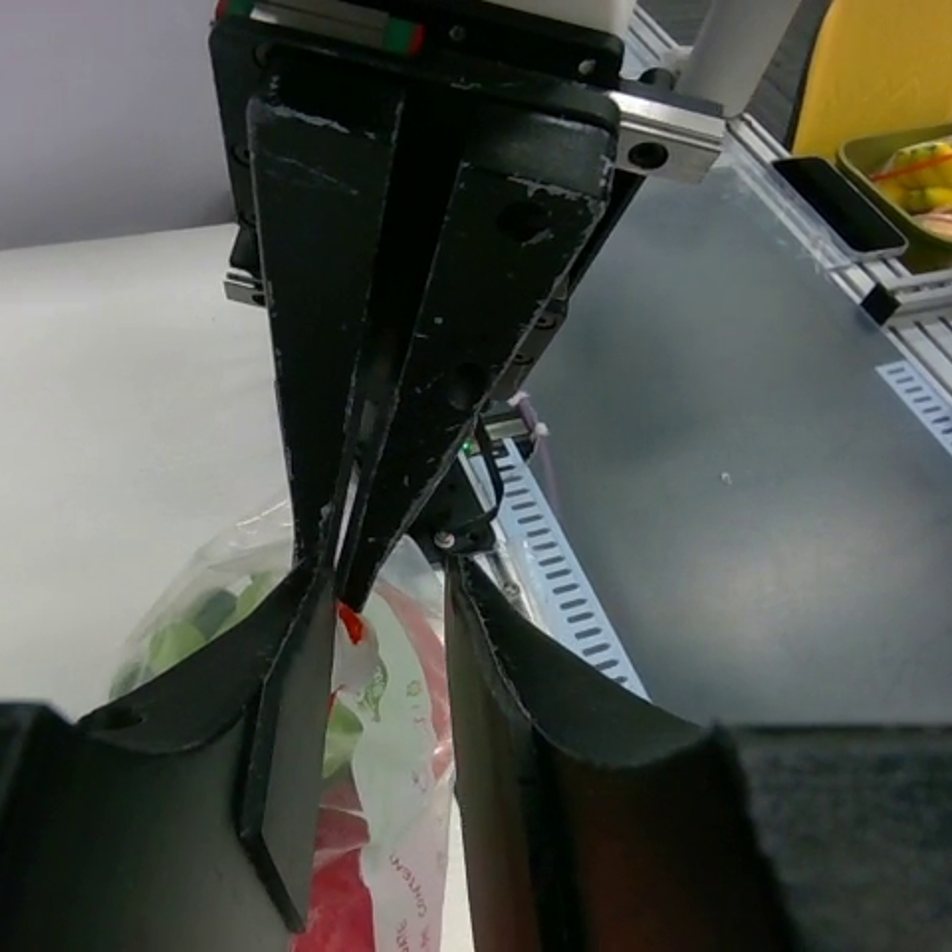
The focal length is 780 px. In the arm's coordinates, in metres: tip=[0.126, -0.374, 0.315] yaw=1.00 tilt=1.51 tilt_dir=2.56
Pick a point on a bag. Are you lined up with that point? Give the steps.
Bag: pixel (377, 891)
Where the gripper would land if lowered vertically: (376, 644)
Offset right in the picture ≈ 0.004 m
Offset up in the picture ≈ -0.040 m
Picture right, in the arm's axes = (cos(yaw), sin(yaw)) = (cos(1.00), sin(1.00)) = (0.540, 0.841)
Picture up, in the arm's axes = (-sin(yaw), cos(yaw)) = (-0.841, 0.540)
Move = offset right × picture right + offset up × picture up = 0.004 × (0.540, 0.841) + (-0.040) × (-0.841, 0.540) = (0.036, -0.018) m
Target = tip + move = (0.126, -0.374) + (0.036, -0.018) = (0.162, -0.392) m
Distance to move = √(0.036² + (-0.018)²) = 0.040 m
Lined up (within 0.02 m)? 0.040 ≥ 0.02, so no
